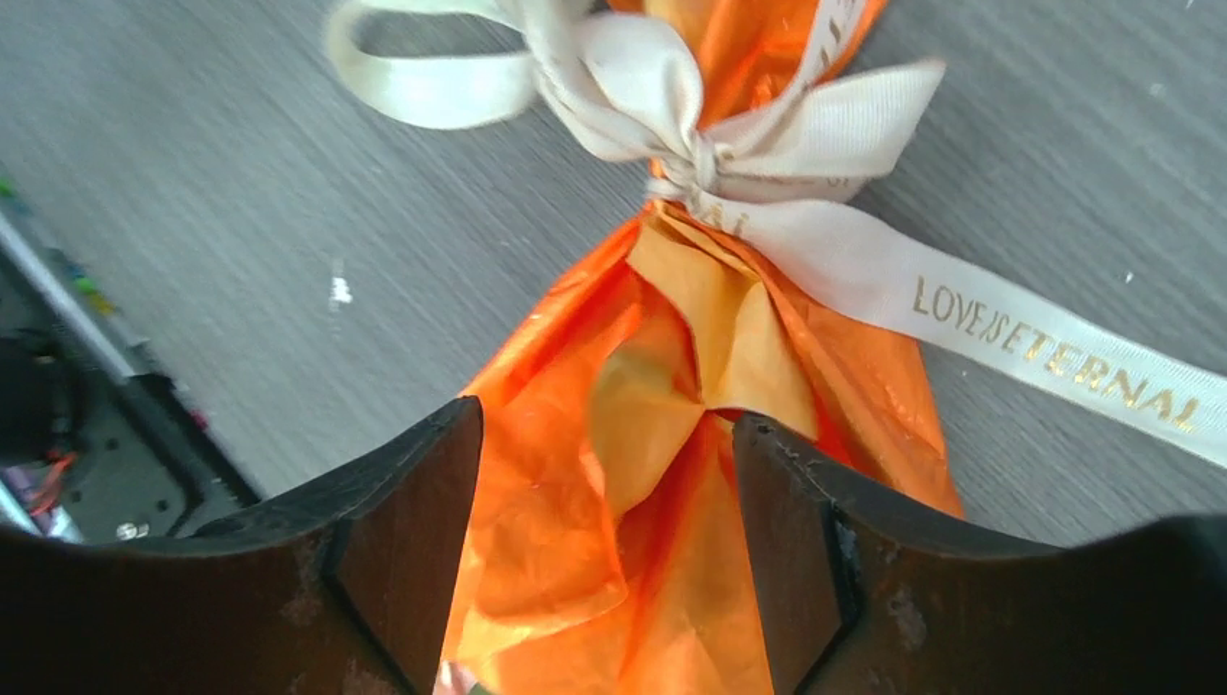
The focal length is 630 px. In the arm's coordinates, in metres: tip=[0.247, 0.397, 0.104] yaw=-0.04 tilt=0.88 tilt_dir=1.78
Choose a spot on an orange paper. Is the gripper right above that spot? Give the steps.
Orange paper: pixel (670, 339)
Where the gripper would land: (674, 386)
Error right in the image ≈ 0.014 m
Error up in the image ≈ 0.020 m
Image right, in the arm's axes = (cos(yaw), sin(yaw)) = (cos(-0.04), sin(-0.04)) = (0.999, -0.040)
Image up, in the arm's axes = (-sin(yaw), cos(yaw)) = (0.040, 0.999)
Move = error right × image right + error up × image up = 0.014 × (0.999, -0.040) + 0.020 × (0.040, 0.999) = (0.015, 0.019) m
Target = tip + move = (0.247, 0.397) + (0.015, 0.019) = (0.262, 0.416) m
Distance to move = √(0.015² + 0.019²) = 0.024 m
Lined up (within 0.02 m)? 0.024 ≥ 0.02, so no
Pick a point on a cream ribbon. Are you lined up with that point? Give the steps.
Cream ribbon: pixel (764, 174)
Where the gripper would land: (674, 386)
Error right in the image ≈ 0.036 m
Error up in the image ≈ 0.059 m
Image right, in the arm's axes = (cos(yaw), sin(yaw)) = (cos(-0.04), sin(-0.04)) = (0.999, -0.040)
Image up, in the arm's axes = (-sin(yaw), cos(yaw)) = (0.040, 0.999)
Move = error right × image right + error up × image up = 0.036 × (0.999, -0.040) + 0.059 × (0.040, 0.999) = (0.038, 0.058) m
Target = tip + move = (0.247, 0.397) + (0.038, 0.058) = (0.285, 0.455) m
Distance to move = √(0.038² + 0.058²) = 0.069 m
Lined up (within 0.02 m)? 0.069 ≥ 0.02, so no
